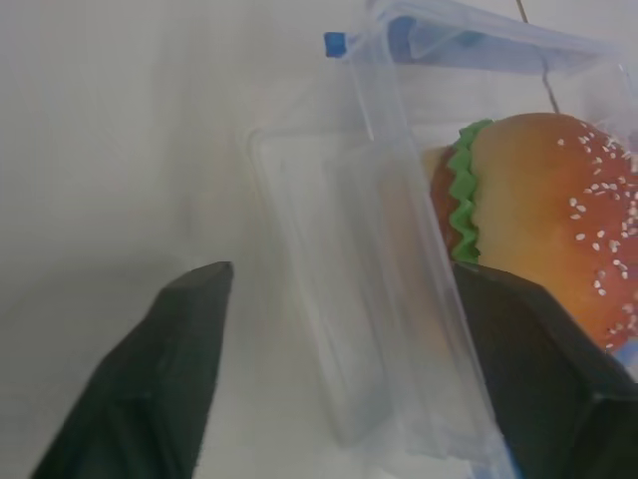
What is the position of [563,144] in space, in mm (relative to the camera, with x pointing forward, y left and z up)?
(119, -75, 30)

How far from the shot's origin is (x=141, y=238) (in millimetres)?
105

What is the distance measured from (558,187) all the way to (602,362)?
0.07 m

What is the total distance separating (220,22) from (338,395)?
0.13m

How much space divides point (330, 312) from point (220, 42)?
0.10 meters

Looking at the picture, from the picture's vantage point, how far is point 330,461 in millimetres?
127

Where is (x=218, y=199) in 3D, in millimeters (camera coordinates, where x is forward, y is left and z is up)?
(119, 30, 13)

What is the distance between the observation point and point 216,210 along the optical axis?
118mm

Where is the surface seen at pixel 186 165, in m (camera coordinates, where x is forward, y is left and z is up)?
(0.115, 0.039, 0.022)

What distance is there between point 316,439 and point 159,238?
7.9 centimetres

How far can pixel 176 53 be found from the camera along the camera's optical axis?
0.383 feet

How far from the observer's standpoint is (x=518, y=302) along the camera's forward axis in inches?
2.83

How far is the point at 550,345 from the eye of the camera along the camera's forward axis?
6.4cm

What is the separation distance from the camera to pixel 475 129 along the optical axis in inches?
5.62

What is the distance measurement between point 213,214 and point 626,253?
122 mm

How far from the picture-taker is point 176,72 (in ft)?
0.38

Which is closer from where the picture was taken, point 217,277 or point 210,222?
point 217,277

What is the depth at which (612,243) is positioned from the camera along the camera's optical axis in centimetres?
11.3

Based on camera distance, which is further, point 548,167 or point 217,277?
point 548,167

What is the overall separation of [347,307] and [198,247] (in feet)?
0.18
